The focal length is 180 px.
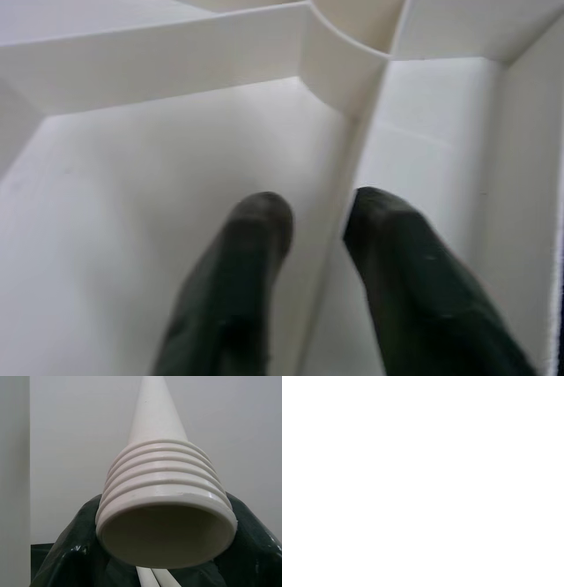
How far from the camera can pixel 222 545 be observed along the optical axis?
6.4 centimetres

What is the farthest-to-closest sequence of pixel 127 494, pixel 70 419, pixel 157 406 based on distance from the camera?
pixel 70 419, pixel 157 406, pixel 127 494

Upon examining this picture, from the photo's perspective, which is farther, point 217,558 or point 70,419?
point 70,419

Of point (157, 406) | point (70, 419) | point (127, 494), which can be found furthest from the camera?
point (70, 419)

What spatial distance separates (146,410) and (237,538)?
3.00 inches

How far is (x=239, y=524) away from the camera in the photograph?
6.1 cm

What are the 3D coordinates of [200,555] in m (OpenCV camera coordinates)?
(0.023, 0.029, 0.068)

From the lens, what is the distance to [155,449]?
62 mm

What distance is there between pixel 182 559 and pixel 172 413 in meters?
0.075

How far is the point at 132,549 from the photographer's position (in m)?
0.072

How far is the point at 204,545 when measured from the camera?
0.069m

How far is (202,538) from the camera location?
0.229 ft

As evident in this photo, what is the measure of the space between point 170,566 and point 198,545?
0.014 meters

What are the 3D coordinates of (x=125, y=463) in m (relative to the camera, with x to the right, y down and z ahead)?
(-0.005, -0.006, 0.064)

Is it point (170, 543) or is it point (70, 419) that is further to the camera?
point (70, 419)

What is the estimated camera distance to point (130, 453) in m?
0.065

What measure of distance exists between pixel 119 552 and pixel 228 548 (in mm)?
40

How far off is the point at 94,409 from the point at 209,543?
1.482ft

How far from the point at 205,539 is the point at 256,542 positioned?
0.017 m

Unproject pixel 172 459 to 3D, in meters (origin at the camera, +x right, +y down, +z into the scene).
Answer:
(0.010, -0.007, 0.060)

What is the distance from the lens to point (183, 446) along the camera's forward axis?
66 mm

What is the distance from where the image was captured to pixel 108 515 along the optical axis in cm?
5.7
